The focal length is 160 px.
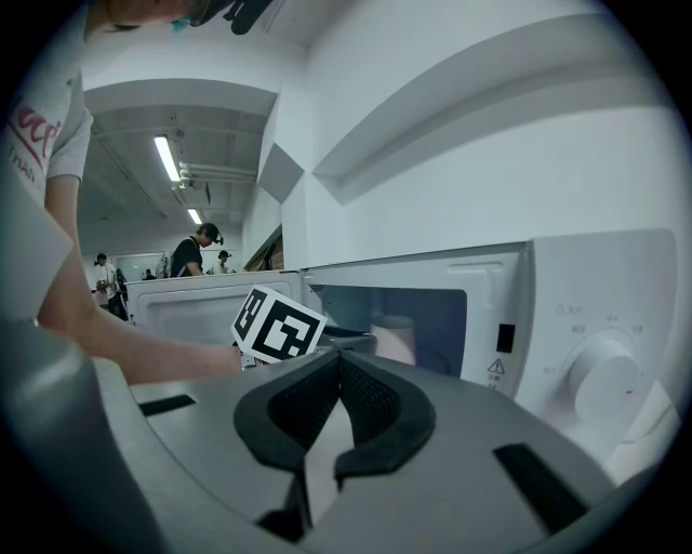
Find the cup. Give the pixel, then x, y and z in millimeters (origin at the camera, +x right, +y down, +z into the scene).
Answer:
(396, 338), at (83, 107, 252)

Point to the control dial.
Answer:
(606, 381)

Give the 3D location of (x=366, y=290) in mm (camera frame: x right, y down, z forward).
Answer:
(59, 51, 473)

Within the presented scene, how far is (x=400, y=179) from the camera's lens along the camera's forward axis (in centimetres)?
50.5

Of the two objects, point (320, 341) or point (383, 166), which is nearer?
point (320, 341)

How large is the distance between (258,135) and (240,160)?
2.330 ft

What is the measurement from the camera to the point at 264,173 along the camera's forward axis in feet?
2.614

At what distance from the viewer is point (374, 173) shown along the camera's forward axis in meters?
0.595

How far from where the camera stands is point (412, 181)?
472 mm

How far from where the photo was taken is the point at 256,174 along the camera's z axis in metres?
2.374

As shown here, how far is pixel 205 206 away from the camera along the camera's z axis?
333.8 centimetres

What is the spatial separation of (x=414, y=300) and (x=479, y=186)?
1.143ft

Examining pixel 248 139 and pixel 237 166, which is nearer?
pixel 248 139

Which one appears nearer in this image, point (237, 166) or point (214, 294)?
point (214, 294)

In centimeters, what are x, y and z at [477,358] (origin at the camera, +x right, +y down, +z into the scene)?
(10.7, 7.0, 10.3)

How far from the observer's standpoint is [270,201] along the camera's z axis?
1514mm

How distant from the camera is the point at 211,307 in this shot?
24.3 centimetres

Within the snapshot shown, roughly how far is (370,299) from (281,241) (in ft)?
4.904

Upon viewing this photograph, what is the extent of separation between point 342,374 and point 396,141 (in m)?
0.702
